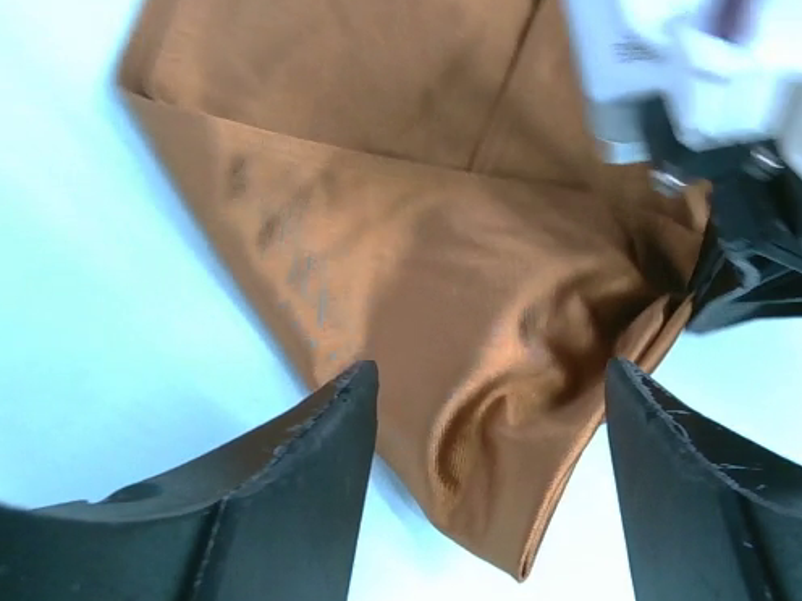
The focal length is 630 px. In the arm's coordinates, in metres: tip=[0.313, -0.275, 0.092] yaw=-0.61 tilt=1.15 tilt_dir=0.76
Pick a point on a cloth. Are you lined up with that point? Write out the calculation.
Cloth: pixel (346, 78)
Spot straight below the gripper: (406, 395)
Offset right in the picture ≈ -0.025 m
Offset up in the picture ≈ 0.114 m
Picture right, in the arm's axes = (cos(yaw), sin(yaw)) = (cos(-0.61), sin(-0.61)) = (0.820, -0.573)
Picture up, in the arm's axes = (-sin(yaw), cos(yaw)) = (0.573, 0.820)
Move = offset right × picture right + offset up × picture up = -0.025 × (0.820, -0.573) + 0.114 × (0.573, 0.820) = (0.045, 0.108) m
New position = tip + move = (0.313, -0.275) + (0.045, 0.108) = (0.358, -0.167) m
Length of the move = √(0.045² + 0.108²) = 0.117 m
Lined up (within 0.02 m)? 0.117 ≥ 0.02, so no
